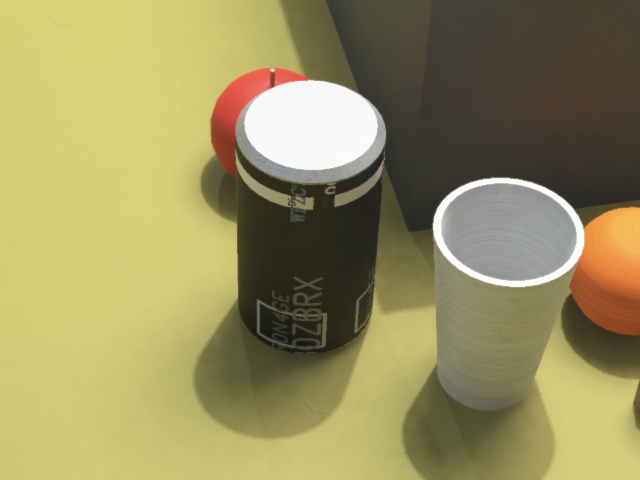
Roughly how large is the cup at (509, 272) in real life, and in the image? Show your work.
Physical size ≈ 10.9 cm
Edge pixels: (507, 178), (513, 404)
Size in pixels = √((513 − 507)² + (404 − 178)²) = 226 px
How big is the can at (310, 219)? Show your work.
Physical size ≈ 13.2 cm
Edge pixels: (310, 81), (310, 354)
Size in pixels = 354 − 81 = 273 px
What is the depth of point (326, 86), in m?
0.694
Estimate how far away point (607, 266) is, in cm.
72.4
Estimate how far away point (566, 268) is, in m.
0.655
